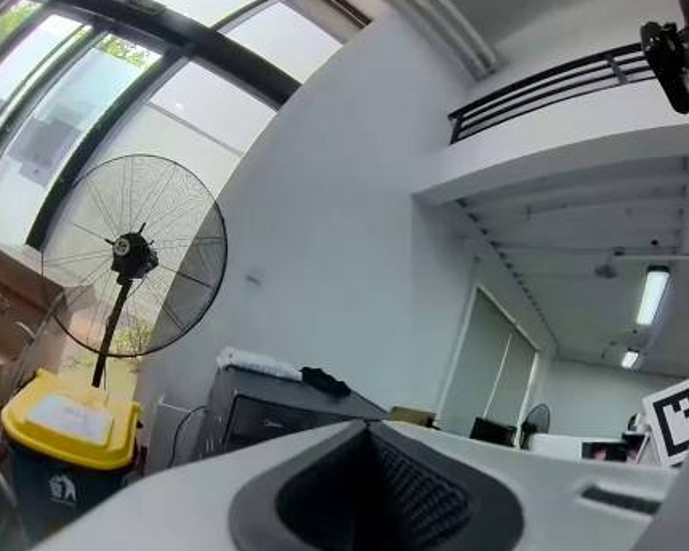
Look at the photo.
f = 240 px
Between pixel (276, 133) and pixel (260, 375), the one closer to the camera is pixel (260, 375).
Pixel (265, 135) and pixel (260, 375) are 1.28 metres apart.
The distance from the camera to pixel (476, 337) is 2.65 metres.
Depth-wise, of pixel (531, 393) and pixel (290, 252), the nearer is pixel (290, 252).
